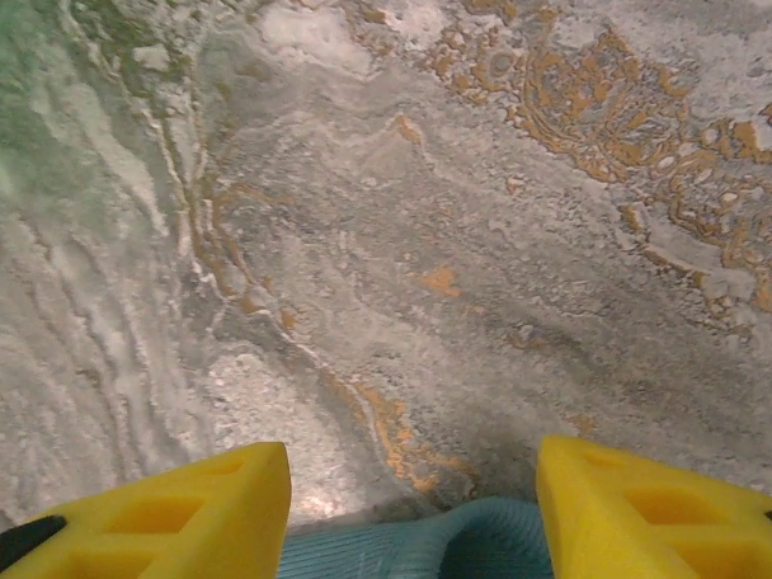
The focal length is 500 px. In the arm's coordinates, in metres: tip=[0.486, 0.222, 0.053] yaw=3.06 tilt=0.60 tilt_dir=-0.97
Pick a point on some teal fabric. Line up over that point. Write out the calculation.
Teal fabric: at (492, 537)
Going straight down, the gripper lands at: (465, 418)
Gap right in the image ≈ 0.007 m
Gap up in the image ≈ -0.026 m
Image right, in the arm's axes = (cos(yaw), sin(yaw)) = (cos(3.06), sin(3.06)) = (-0.997, 0.082)
Image up, in the arm's axes = (-sin(yaw), cos(yaw)) = (-0.082, -0.997)
Move = gap right × image right + gap up × image up = 0.007 × (-0.997, 0.082) + (-0.026) × (-0.082, -0.997) = (-0.005, 0.026) m
Target = tip + move = (0.486, 0.222) + (-0.005, 0.026) = (0.481, 0.248) m
Length of the move = √((-0.005)² + 0.026²) = 0.026 m
Lined up already (within 0.02 m)? 0.026 ≥ 0.02, so no
